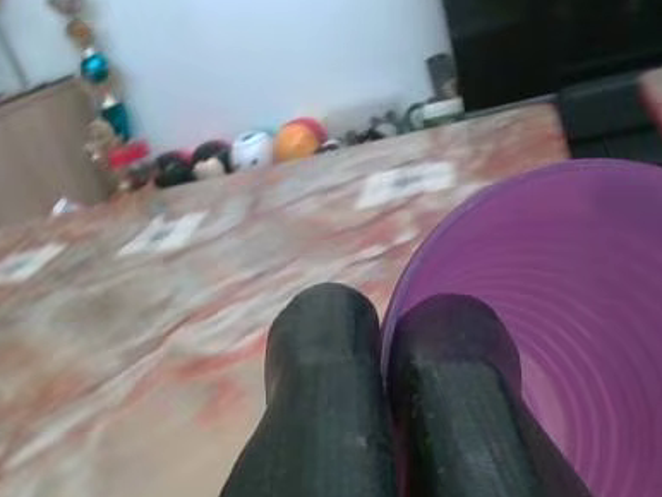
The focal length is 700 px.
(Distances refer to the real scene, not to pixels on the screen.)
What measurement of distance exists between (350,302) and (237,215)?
2.402 ft

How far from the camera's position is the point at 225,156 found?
155.5cm

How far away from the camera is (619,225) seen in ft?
0.395

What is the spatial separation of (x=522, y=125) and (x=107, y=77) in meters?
1.075

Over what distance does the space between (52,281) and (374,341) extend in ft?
2.508

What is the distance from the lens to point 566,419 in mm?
145

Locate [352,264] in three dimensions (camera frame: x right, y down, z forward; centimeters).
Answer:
(1.8, 1.4, 58.8)

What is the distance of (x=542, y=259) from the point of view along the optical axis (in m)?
0.129

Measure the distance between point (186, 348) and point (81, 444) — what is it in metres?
0.112

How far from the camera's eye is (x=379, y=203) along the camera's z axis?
28.16 inches

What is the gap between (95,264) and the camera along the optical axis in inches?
31.57

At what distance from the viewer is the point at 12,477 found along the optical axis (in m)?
0.431

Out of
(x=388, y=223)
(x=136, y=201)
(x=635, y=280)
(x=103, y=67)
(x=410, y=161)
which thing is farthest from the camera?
(x=103, y=67)

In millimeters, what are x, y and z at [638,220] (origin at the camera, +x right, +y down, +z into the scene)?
(52, -5, 118)

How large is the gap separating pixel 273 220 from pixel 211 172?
0.798 m

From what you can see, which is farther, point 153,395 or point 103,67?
point 103,67

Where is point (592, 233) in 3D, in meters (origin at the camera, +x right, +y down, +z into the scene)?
(0.046, -0.002, 0.123)

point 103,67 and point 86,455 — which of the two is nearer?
point 86,455

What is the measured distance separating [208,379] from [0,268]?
55.2cm

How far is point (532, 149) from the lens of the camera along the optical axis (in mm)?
737

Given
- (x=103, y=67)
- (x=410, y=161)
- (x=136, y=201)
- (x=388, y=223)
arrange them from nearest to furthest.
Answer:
(x=388, y=223) → (x=410, y=161) → (x=136, y=201) → (x=103, y=67)

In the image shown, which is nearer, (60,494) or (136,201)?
(60,494)

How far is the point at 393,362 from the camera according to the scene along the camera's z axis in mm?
89
